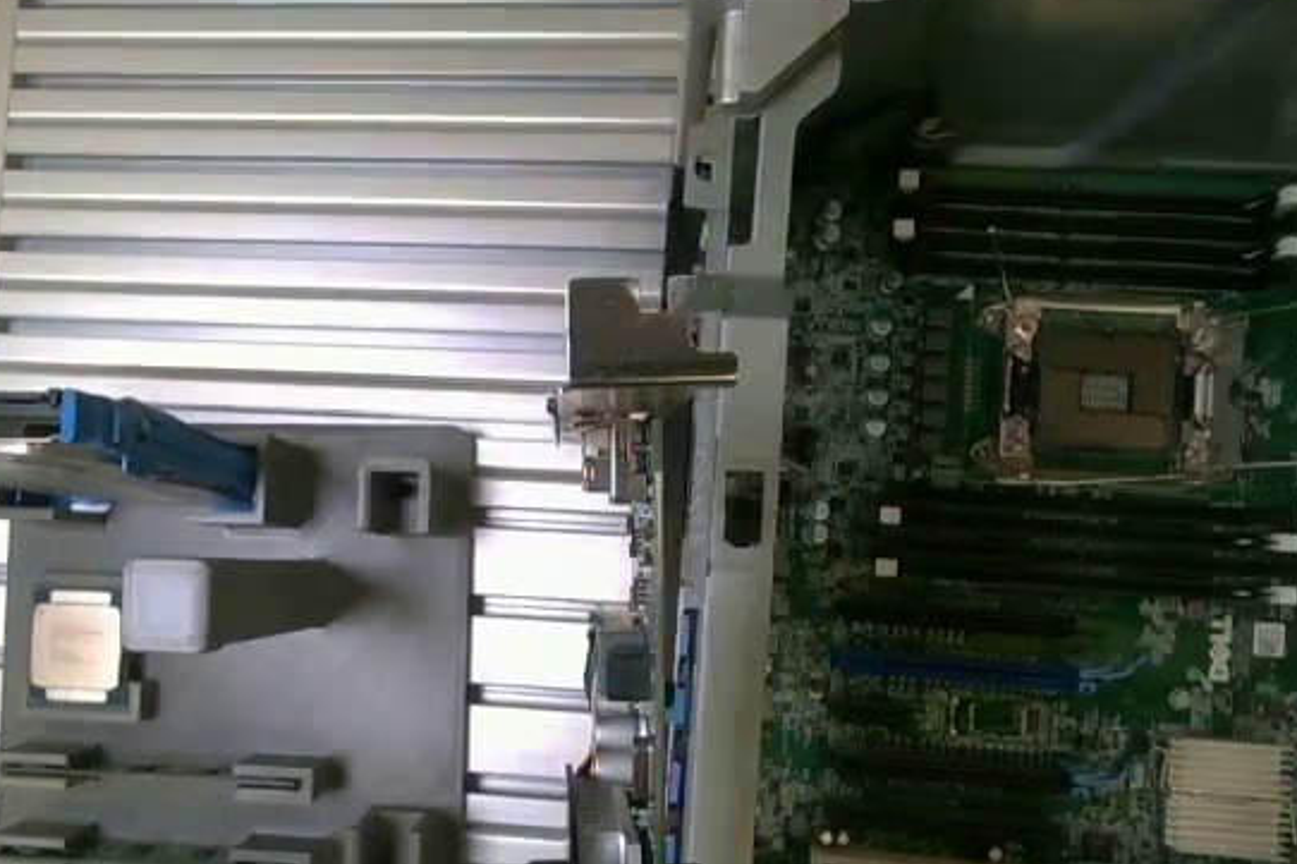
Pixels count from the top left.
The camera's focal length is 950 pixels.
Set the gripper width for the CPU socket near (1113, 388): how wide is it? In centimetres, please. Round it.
9

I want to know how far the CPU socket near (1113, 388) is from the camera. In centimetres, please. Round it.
38

